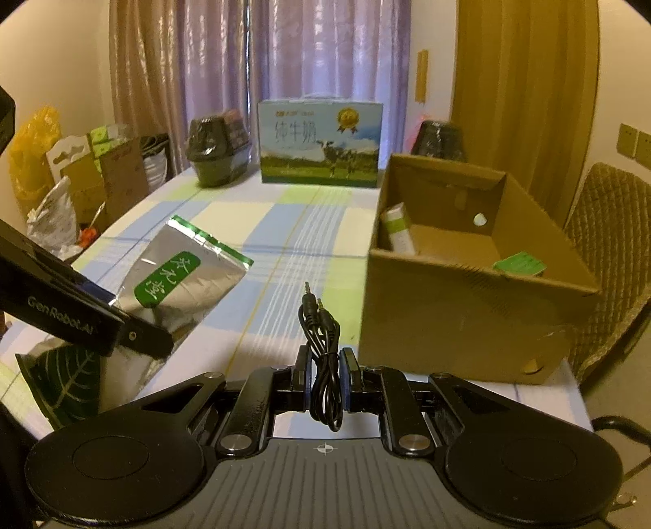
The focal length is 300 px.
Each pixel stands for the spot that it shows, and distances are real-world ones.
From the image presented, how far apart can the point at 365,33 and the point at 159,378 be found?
1.610 metres

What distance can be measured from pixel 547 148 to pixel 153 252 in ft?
3.281

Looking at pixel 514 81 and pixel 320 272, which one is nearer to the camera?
pixel 320 272

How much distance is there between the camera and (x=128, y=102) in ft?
4.677

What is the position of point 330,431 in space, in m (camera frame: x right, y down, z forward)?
(0.005, 0.126, 0.235)

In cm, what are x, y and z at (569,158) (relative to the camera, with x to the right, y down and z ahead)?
(77.4, -38.7, 66.9)

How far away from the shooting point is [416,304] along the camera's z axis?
0.233 meters

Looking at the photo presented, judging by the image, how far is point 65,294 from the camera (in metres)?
0.087

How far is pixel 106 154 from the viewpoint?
97.0 cm

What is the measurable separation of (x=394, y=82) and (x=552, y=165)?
90.8 cm

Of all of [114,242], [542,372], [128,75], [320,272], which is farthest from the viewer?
[128,75]

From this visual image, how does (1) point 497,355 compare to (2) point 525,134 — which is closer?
(1) point 497,355

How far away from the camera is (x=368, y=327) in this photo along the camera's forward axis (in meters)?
0.260

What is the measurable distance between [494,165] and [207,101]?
147.5cm

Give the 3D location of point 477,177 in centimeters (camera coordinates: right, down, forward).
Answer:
(25.8, -17.5, 44.8)

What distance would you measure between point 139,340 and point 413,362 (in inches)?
9.04

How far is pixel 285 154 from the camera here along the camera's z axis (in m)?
0.646

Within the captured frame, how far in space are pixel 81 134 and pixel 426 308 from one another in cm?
216.4

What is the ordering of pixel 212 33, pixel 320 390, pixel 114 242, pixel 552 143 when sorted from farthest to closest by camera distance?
pixel 212 33, pixel 552 143, pixel 114 242, pixel 320 390

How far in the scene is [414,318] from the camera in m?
0.241

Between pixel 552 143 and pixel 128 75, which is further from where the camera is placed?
pixel 128 75

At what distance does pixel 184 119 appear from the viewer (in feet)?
4.748

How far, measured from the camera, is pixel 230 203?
0.612 m
